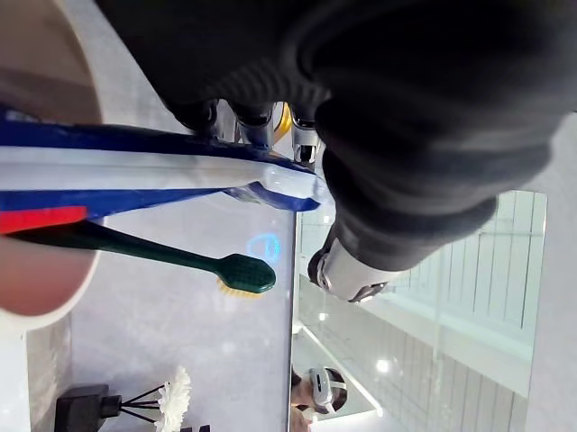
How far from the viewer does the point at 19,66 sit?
91 millimetres

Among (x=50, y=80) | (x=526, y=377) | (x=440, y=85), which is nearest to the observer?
(x=440, y=85)

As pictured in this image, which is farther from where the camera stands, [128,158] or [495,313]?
[495,313]

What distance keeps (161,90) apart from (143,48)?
0.019 meters

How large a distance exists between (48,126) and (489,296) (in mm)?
1477

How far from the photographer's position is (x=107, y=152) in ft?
0.209

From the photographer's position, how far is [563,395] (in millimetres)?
678

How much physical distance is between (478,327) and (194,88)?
1507 mm

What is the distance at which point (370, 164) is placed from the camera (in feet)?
0.200

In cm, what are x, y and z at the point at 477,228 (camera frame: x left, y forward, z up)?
(-4.9, 7.5, -0.1)

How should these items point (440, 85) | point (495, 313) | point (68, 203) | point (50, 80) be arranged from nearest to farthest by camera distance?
point (440, 85) → point (68, 203) → point (50, 80) → point (495, 313)

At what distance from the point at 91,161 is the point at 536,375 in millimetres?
1051

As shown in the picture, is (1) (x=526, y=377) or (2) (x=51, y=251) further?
(1) (x=526, y=377)

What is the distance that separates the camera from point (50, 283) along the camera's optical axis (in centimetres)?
11.0

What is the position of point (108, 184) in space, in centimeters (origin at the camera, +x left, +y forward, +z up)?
(4.5, 6.5, 1.0)

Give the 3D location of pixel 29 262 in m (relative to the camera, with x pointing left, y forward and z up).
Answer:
(0.109, 0.109, -0.015)

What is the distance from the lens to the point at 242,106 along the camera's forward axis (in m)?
0.093

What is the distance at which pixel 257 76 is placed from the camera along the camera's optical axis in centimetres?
6.5

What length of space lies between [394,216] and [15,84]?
0.437 feet

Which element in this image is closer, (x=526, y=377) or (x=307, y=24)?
(x=307, y=24)

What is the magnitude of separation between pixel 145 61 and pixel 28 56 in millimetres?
66

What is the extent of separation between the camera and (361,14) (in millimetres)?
41

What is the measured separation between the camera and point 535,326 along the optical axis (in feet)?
2.427
